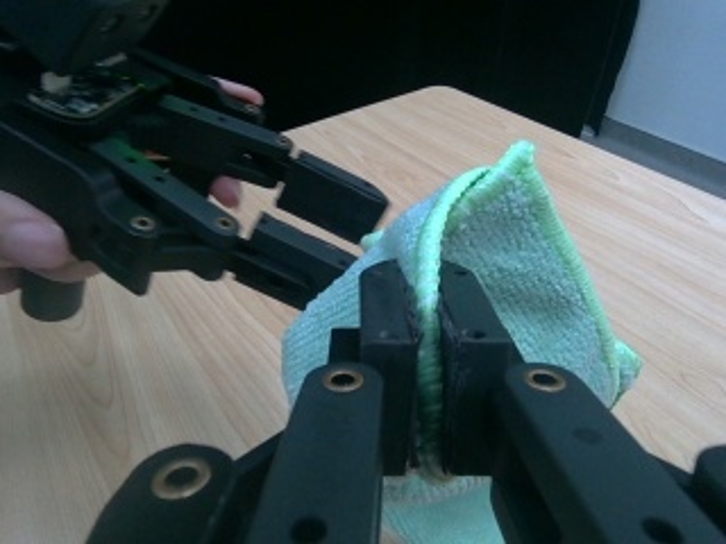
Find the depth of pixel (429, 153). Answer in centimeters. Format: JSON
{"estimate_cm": 51.2}
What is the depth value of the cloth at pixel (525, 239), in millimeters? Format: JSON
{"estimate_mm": 106}
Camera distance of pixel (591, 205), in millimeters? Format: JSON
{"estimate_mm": 429}
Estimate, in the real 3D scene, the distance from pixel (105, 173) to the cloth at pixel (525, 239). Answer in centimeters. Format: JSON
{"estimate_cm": 11.6}
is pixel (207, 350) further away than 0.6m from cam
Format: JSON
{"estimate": false}
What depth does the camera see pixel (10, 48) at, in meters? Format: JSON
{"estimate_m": 0.146}
